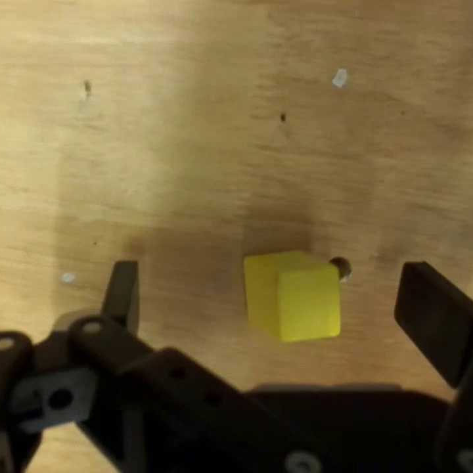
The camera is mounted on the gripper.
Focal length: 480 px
[INFO] the yellow block seen at (295, 300) grasp width: 3.4 cm
[INFO] depth at the yellow block seen at (295, 300): 16.3 cm
